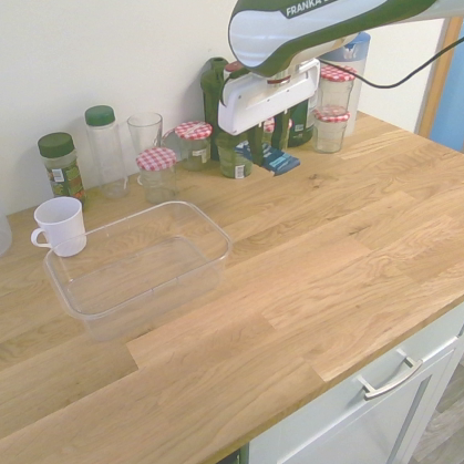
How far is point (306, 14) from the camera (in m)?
0.441
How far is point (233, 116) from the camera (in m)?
0.663
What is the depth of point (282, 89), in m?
0.701
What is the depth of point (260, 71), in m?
0.523
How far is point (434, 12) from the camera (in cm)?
37.8
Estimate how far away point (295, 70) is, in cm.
65.3
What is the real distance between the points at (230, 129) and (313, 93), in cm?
18.5
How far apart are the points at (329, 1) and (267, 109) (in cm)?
28.5
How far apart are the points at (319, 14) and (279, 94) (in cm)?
26.9
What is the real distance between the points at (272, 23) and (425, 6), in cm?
15.5
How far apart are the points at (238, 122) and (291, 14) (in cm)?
23.3
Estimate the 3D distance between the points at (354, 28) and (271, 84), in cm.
25.9
